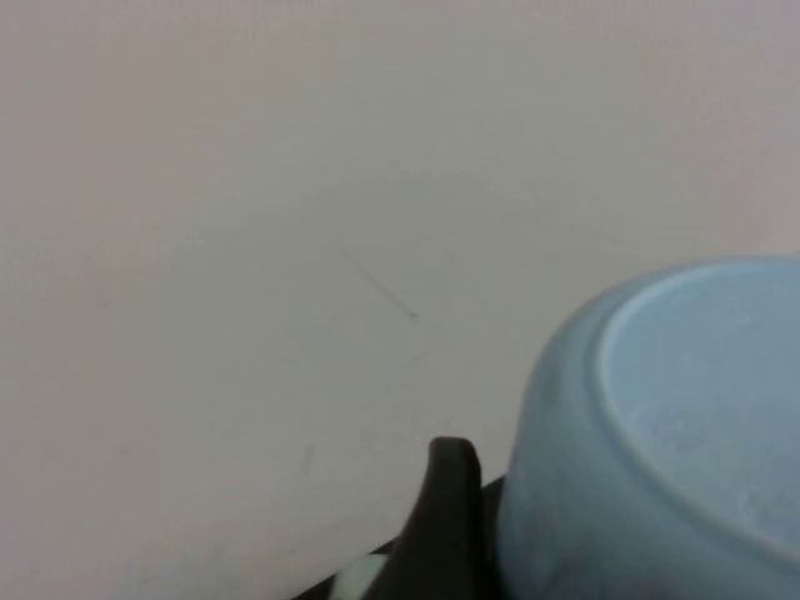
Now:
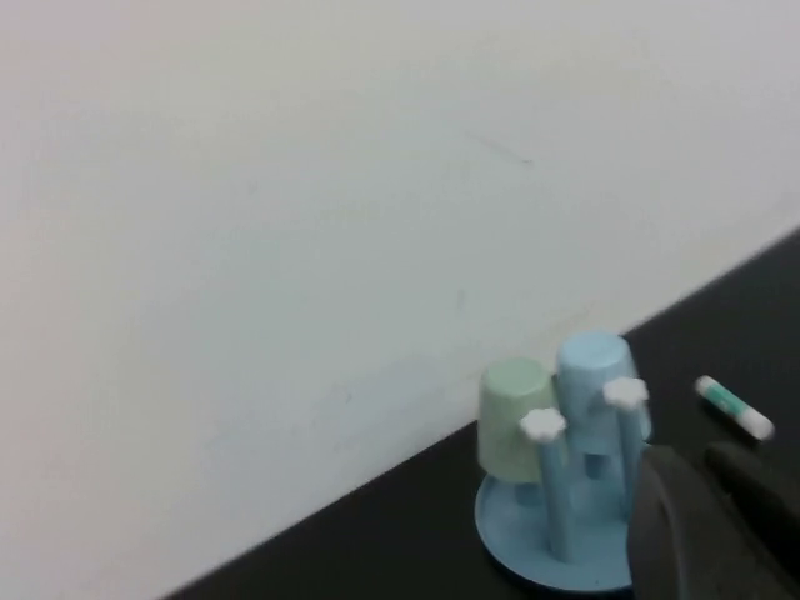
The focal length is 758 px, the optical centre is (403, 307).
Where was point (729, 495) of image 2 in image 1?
on the gripper
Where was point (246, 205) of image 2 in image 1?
[56, 351]
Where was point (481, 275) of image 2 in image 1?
[325, 446]
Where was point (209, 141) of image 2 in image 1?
[21, 268]
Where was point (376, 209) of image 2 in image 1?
[221, 366]
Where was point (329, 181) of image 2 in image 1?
[169, 330]
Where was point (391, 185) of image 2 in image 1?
[243, 340]
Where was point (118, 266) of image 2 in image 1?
out of view
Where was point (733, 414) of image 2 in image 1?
out of view
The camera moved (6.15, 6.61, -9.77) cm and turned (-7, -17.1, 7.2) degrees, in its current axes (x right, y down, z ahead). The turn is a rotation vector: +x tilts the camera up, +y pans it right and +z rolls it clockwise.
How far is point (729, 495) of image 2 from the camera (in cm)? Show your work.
Match in image 1: it moves with the camera, so can't triangulate
Depth ≈ 9.7 cm
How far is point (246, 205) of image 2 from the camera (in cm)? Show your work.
Match in image 1: (56, 351)
Lens distortion: small
With the camera's turn undone = (56, 351) rotated by (7, 17.1, -7.2) degrees = (305, 284)
Parallax in y = 284 − 205 = 79 px
Pixels from centre = 284 − 307 = -23 px
Depth = (focal length × move down − pixels from centre × move ahead) ÷ parallax = (758 × 6.61 − (-23) × (-9.77)) ÷ 79 = (5010.38 − 224.71) ÷ 79 = 4785.67 ÷ 79 = 60.6 cm
